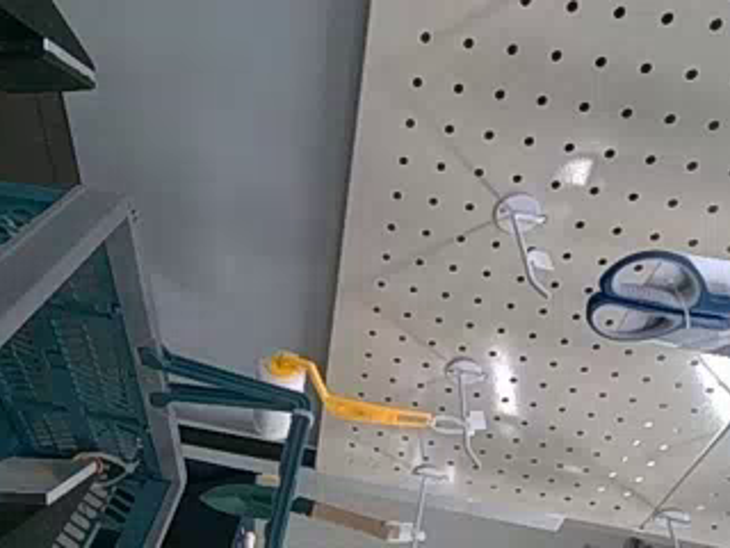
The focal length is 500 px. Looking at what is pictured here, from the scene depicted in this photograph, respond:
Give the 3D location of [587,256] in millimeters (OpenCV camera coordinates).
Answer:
(180, -14, 412)

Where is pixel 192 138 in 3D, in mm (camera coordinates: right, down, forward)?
(-149, -118, 422)

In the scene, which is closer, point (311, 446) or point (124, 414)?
point (124, 414)

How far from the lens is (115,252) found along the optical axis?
28.3 cm

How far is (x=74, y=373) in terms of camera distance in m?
0.359

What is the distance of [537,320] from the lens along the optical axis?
452 millimetres

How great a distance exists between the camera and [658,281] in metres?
0.325

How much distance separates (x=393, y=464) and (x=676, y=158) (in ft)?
1.406

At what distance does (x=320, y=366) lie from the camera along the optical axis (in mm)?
551

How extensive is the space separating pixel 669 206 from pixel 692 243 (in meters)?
0.040

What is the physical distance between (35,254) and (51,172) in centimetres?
25.8

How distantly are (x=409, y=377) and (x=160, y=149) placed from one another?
1.060 feet

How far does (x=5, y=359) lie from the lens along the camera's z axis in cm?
35.9

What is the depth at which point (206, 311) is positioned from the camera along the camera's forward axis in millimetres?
529

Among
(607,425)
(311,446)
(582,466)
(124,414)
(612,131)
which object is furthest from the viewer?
(311,446)

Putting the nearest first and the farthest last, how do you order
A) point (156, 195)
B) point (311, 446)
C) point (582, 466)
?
1. point (156, 195)
2. point (582, 466)
3. point (311, 446)

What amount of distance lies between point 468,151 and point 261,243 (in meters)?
0.211

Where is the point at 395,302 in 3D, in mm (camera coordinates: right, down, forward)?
(27, 26, 458)

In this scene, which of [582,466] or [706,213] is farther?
[582,466]

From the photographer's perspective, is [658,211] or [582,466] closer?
[658,211]

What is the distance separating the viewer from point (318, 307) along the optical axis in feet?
1.662

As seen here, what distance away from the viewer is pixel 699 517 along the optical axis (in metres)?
0.582

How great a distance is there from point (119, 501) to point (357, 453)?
10.39 inches
